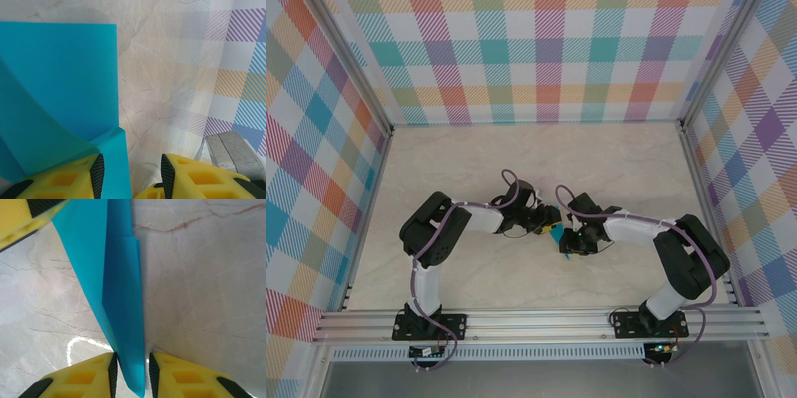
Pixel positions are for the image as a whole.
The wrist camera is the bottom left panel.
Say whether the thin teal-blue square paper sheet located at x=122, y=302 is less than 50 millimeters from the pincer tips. Yep
